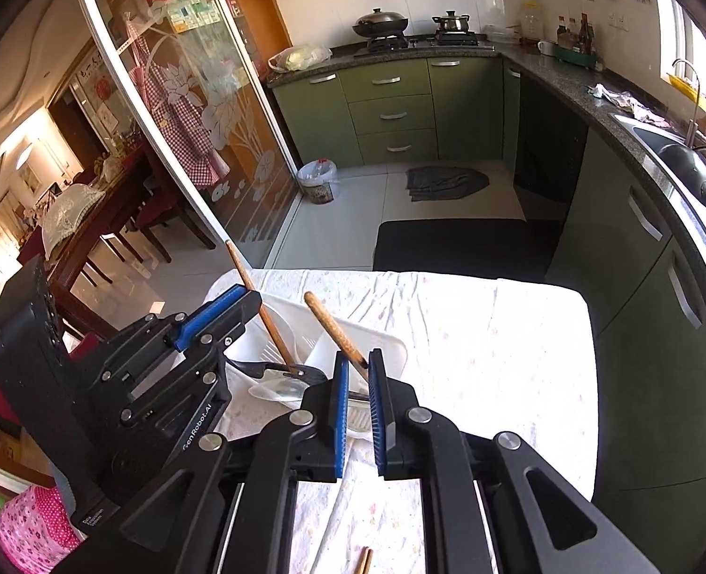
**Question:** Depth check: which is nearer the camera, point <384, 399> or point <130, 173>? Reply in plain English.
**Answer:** Point <384, 399> is closest.

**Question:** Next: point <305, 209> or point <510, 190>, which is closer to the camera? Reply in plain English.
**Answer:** That's point <510, 190>.

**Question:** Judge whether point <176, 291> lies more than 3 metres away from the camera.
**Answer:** Nope.

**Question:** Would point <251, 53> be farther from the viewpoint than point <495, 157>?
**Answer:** Nope.

